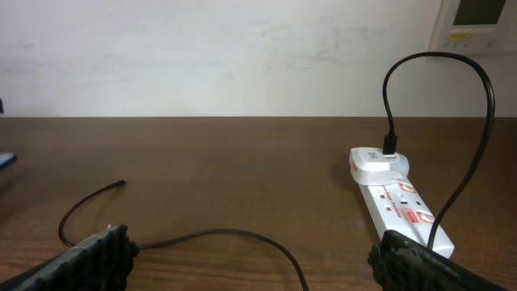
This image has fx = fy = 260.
- Figure out whether the white adapter lies left or right of the hand.
- Right
- What's the depth of the white adapter in this frame? Round it.
- Approximately 30 centimeters
